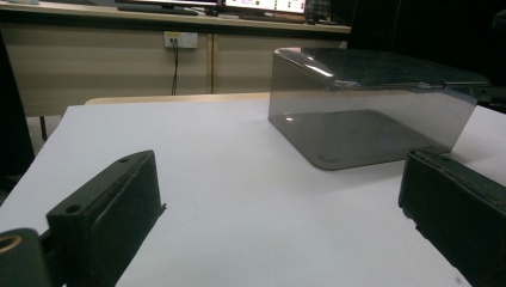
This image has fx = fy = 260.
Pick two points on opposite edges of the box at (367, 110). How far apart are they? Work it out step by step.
Actual size ≈ 25.5 cm
Edge pixels: (270, 106), (470, 115)
Size in the image = √((470 - 270)² + (115 - 106)²) = 200 px
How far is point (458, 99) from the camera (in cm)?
30.2
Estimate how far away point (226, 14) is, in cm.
169.4
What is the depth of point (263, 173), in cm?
27.6
